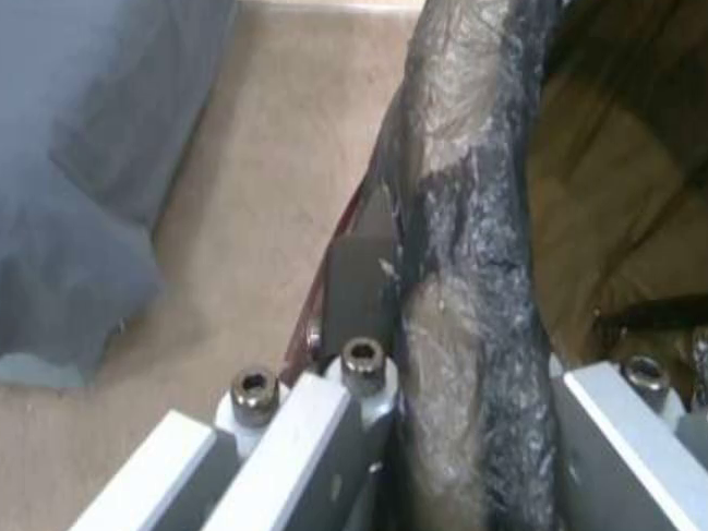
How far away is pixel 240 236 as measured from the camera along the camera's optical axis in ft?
2.62

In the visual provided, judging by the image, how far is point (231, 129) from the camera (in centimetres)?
93.7

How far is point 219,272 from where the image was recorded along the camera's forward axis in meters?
0.76

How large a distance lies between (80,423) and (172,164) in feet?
0.88

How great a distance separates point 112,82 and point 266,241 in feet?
0.99

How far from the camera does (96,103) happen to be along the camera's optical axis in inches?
20.32

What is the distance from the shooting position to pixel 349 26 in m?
1.13

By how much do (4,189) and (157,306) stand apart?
1.014ft

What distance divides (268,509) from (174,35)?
2.299 ft

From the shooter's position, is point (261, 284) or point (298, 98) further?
point (298, 98)

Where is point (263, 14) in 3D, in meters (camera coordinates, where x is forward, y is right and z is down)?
(1.152, -0.199, -0.417)

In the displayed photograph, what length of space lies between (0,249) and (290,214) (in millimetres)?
443

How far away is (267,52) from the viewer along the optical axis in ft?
3.51

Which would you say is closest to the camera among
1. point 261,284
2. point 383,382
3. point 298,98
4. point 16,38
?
point 383,382

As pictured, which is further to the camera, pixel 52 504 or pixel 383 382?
pixel 52 504

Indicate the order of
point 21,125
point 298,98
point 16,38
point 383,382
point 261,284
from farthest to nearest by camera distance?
point 298,98
point 261,284
point 16,38
point 21,125
point 383,382

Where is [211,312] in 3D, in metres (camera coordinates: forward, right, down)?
(0.724, -0.194, 0.047)

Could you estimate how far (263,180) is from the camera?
86.7cm

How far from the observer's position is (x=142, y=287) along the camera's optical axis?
551 millimetres

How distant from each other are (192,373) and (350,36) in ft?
2.19

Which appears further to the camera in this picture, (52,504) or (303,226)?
(303,226)

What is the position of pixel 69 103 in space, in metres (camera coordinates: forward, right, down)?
(0.489, -0.269, -0.115)

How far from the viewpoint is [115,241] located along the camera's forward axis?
20.42 inches
